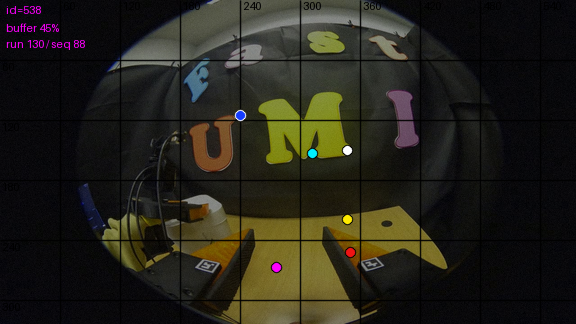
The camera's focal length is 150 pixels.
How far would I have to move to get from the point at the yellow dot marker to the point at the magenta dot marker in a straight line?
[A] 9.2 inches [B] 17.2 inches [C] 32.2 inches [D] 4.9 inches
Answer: B
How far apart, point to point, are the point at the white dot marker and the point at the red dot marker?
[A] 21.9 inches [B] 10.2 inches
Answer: A
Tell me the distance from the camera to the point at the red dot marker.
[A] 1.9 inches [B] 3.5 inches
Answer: B
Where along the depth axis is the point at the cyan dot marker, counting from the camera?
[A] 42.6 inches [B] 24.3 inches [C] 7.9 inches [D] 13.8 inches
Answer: B
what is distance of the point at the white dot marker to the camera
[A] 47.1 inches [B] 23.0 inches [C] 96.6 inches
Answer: B
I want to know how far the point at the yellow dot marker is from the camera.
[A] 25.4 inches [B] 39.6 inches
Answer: A
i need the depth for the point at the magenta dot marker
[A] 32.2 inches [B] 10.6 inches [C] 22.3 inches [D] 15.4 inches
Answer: D
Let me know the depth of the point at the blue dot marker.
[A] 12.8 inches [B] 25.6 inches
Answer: B
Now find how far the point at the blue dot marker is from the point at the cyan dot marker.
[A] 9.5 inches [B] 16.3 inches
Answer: B
